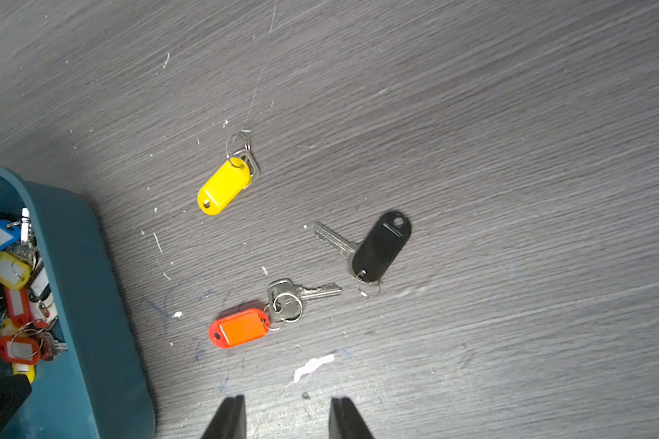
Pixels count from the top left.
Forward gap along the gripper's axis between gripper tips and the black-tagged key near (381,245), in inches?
5.0 inches

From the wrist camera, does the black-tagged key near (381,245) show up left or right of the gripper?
Right

